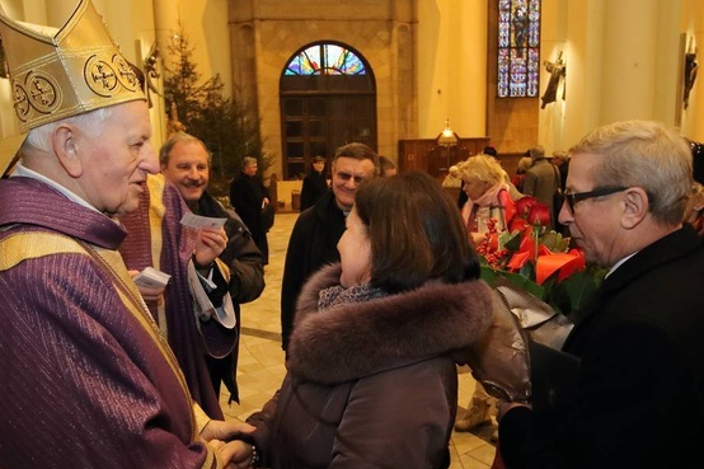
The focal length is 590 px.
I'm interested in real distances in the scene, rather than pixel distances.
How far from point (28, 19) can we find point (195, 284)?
17.4 ft

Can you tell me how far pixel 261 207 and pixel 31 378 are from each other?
6.54 metres

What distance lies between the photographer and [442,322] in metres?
1.21

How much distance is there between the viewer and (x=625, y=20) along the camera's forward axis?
750 centimetres

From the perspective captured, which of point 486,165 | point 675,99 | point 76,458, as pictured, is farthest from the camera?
point 675,99

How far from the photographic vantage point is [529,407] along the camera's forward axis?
4.76ft

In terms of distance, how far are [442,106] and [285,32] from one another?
4.65 m

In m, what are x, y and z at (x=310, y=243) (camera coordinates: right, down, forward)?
(-0.23, 0.05, 3.27)

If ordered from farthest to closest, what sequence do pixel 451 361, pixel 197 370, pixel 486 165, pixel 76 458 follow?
pixel 486 165
pixel 197 370
pixel 451 361
pixel 76 458

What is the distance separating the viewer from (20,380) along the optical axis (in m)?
1.04

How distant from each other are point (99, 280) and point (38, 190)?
0.22 m

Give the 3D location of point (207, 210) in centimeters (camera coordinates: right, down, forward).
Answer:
(-78, -13, 323)

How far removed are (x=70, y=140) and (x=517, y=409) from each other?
3.82 feet

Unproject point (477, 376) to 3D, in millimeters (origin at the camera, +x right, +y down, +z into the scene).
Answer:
(351, 400, 1655)

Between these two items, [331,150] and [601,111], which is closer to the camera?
[601,111]

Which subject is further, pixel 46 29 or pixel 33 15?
pixel 33 15

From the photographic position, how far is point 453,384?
129 centimetres

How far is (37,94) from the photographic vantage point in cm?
125

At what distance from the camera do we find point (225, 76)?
1595 centimetres

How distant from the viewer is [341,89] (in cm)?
1625

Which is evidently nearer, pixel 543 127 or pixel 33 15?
pixel 33 15

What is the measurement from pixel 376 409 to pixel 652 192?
0.78 metres

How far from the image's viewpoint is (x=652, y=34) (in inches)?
296
